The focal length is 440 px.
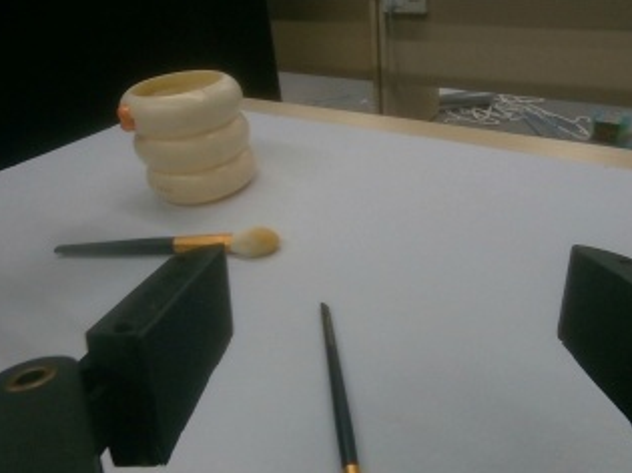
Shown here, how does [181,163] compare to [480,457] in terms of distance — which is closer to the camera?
[480,457]

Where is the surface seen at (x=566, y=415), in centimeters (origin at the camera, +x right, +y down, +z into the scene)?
(11.4, 8.2, 18.7)

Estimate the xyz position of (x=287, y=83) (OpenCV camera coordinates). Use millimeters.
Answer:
(-157, -893, 2557)

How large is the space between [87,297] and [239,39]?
1.248 m

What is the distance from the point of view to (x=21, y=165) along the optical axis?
1.761ft

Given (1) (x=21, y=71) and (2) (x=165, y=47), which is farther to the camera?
(2) (x=165, y=47)

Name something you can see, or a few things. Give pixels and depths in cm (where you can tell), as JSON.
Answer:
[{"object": "thin brush", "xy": [338, 387], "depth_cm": 21.9}, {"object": "holder", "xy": [191, 137], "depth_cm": 37.1}, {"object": "gold-ferruled brush", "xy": [171, 245]}]

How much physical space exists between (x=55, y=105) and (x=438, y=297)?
3.114 feet

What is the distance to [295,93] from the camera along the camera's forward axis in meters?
2.573

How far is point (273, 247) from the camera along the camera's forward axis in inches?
12.88

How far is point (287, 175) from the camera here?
17.10 inches

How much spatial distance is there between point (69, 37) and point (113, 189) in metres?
0.668

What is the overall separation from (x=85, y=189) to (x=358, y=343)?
0.355 m

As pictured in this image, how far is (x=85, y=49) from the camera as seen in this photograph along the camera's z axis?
966mm

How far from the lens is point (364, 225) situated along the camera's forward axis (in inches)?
13.60

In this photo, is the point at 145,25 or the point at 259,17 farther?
the point at 259,17

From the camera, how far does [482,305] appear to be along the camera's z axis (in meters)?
0.253

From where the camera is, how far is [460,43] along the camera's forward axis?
1504 millimetres
